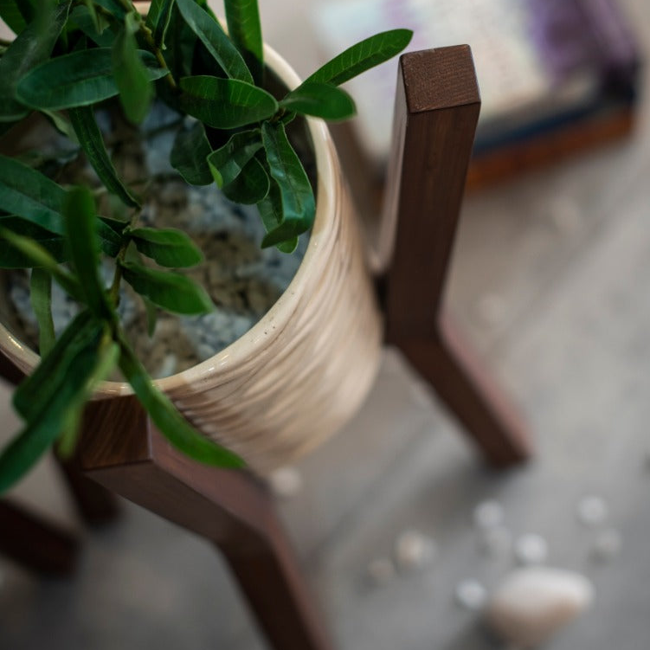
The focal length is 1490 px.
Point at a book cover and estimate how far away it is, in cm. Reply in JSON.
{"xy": [508, 36], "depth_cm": 97.4}
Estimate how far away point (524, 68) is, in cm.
96.0
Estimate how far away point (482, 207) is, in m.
1.015
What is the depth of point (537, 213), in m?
1.013
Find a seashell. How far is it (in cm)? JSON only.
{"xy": [537, 604], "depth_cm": 85.0}
